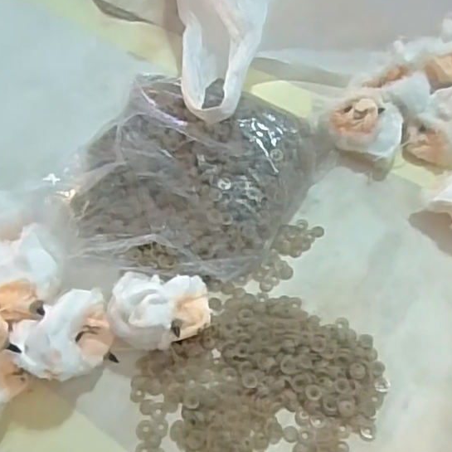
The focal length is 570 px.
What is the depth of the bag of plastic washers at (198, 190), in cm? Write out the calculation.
Edge pixels: (90, 143), (291, 218)
Physical size ≈ 15.0 cm
Size in the image = √((291 − 90)² + (218 − 143)²) = 215 px
Depth = focal length × physical size / size in the image = 570 × 15.0 / 215 = 39.8 cm
